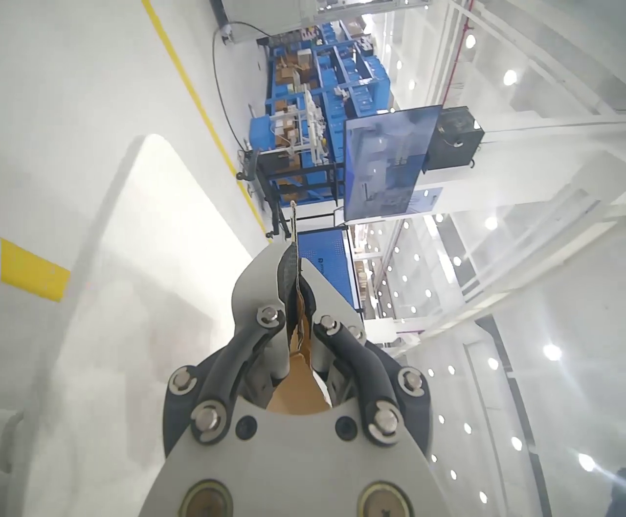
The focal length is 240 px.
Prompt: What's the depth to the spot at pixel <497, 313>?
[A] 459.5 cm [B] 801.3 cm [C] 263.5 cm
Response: [A]

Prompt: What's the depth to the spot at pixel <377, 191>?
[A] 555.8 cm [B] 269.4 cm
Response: [B]

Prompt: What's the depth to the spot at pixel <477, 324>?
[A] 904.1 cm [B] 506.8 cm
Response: [B]

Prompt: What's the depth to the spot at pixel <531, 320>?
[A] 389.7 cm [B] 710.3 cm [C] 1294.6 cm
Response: [A]

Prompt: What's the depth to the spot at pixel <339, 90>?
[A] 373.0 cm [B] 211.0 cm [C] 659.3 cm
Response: [A]

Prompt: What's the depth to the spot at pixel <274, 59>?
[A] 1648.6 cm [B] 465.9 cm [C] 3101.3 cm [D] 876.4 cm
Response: [B]

